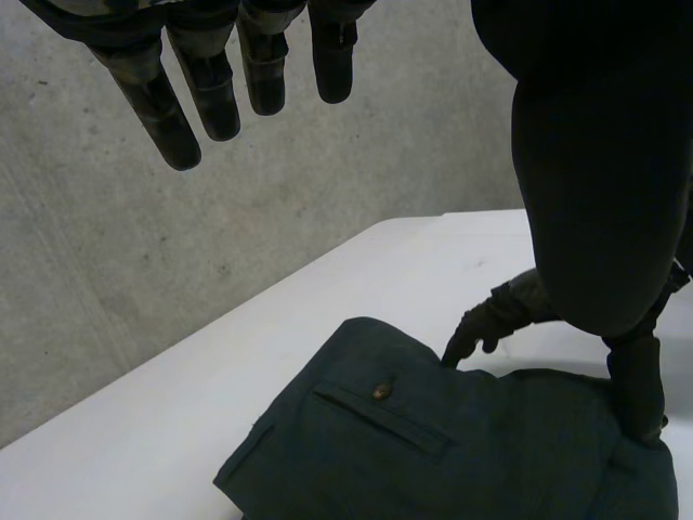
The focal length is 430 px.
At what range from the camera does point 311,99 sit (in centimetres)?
89.3

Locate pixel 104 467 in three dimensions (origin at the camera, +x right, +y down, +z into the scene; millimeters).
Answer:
(-257, 216, 446)

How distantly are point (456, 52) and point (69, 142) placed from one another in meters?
1.071

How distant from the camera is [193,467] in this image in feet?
1.323

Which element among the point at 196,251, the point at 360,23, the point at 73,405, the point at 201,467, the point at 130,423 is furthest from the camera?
the point at 360,23

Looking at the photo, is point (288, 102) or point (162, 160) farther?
point (288, 102)

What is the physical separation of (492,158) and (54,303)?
1.290 m

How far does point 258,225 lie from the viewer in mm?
817

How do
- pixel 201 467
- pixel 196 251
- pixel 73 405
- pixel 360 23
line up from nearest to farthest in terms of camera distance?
1. pixel 201 467
2. pixel 73 405
3. pixel 196 251
4. pixel 360 23

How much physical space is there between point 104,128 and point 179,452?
0.480 metres

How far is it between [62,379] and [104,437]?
162mm

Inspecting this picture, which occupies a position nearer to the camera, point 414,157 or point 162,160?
point 162,160

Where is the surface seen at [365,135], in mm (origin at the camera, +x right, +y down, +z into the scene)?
(43, -303, 1009)

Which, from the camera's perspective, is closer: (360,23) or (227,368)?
(227,368)

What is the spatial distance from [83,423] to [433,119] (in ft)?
3.481

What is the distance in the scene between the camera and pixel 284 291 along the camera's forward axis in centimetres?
78.8

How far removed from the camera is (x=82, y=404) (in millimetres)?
608

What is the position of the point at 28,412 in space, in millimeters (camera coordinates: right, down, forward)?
(-437, 204, 578)

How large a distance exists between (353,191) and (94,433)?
2.250 feet

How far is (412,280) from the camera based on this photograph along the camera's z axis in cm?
65.6

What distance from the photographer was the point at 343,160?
3.168 feet

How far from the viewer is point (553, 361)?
15.67 inches

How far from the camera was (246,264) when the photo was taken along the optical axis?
804 millimetres
